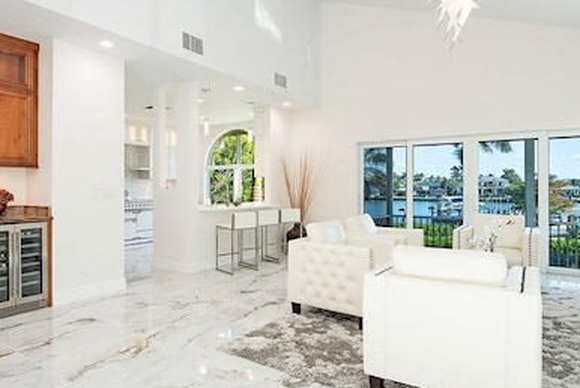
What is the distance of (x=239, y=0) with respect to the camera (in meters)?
5.92

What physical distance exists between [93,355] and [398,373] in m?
2.19

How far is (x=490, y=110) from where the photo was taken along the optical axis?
6629mm

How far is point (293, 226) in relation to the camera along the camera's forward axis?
7.77 metres

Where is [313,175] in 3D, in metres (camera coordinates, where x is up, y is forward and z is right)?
(0.37, 8.14, 0.41)

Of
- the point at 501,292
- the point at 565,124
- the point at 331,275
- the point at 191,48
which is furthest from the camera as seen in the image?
the point at 565,124

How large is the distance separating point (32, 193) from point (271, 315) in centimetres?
293

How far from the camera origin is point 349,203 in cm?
782

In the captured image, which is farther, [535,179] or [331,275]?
[535,179]

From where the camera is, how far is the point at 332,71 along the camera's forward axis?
7917 mm

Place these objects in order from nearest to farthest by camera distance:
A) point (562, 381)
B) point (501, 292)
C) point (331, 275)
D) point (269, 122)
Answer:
point (501, 292), point (562, 381), point (331, 275), point (269, 122)

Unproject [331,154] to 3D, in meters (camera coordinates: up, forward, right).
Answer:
(0.76, 7.96, 0.73)

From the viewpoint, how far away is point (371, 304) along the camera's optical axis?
2603mm

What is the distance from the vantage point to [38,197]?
4326 mm

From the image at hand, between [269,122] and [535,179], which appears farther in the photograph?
[269,122]

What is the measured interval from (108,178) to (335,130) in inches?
175

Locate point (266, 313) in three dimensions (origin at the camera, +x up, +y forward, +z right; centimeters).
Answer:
(-119, 421, -26)

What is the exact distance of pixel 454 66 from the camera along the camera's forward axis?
6854mm

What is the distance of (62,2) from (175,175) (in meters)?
3.04

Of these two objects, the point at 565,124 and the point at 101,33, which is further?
the point at 565,124

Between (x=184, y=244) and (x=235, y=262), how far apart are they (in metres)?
1.07

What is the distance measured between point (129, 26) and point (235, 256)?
3.91 metres

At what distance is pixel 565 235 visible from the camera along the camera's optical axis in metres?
6.38
